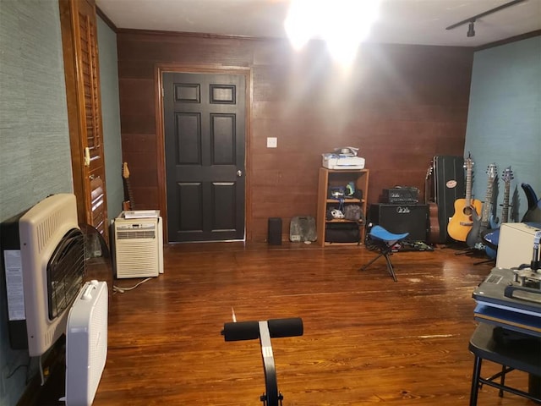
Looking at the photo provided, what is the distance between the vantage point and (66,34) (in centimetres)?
262

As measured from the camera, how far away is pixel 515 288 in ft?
4.89

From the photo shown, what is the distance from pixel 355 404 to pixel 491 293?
3.39ft

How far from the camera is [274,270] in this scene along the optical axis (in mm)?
4070

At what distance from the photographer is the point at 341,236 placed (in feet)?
16.0

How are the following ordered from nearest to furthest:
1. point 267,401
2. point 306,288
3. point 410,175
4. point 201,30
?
point 267,401, point 306,288, point 201,30, point 410,175

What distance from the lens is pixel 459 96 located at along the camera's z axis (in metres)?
5.11

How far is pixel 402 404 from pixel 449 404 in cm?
24

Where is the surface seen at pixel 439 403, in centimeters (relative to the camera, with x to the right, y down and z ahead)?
(89, 106, 216)

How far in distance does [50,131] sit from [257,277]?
220 centimetres

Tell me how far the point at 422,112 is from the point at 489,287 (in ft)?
12.9

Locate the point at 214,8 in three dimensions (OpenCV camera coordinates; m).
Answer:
(-0.47, -1.64, 3.45)

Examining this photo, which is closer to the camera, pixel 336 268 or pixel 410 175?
pixel 336 268

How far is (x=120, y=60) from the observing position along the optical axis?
14.4ft

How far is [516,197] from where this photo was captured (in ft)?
14.8

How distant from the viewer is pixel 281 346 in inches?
105

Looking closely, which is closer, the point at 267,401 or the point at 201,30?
the point at 267,401

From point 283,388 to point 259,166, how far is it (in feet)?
9.87

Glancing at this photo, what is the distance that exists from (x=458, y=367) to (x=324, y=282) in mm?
1459

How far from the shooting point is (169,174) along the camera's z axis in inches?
185

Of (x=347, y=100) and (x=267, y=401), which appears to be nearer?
(x=267, y=401)

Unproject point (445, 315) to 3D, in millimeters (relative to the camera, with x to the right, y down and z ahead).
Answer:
(1349, 862, 3146)

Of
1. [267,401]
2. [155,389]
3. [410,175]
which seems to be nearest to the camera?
[267,401]
